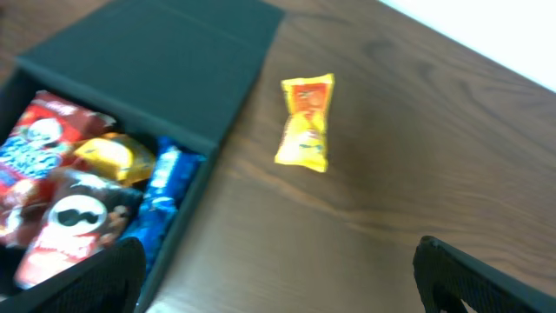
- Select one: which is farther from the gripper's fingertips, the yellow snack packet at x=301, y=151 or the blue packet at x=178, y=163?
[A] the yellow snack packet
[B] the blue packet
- A
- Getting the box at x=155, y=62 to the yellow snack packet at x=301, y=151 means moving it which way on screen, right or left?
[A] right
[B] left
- A
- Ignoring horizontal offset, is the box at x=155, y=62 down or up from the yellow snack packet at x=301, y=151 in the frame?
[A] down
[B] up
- B
